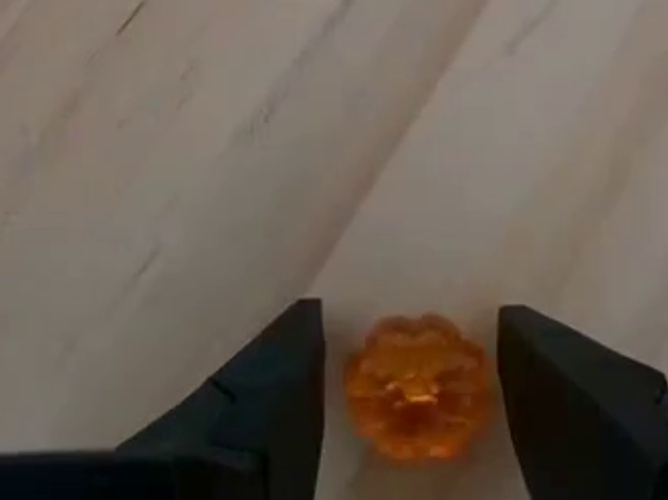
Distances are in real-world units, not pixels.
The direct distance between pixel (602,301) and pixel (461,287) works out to 2.2 centimetres.
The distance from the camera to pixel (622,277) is 9.9 centimetres.
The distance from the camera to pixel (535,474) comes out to 8.7 centimetres.
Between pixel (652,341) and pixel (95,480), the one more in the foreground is pixel (95,480).
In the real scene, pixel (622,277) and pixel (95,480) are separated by 8.6 centimetres, point to point.
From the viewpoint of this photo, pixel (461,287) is 10.1 centimetres away.
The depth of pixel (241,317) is 10.2 centimetres.
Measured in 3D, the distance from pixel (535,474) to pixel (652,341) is 2.9 centimetres.
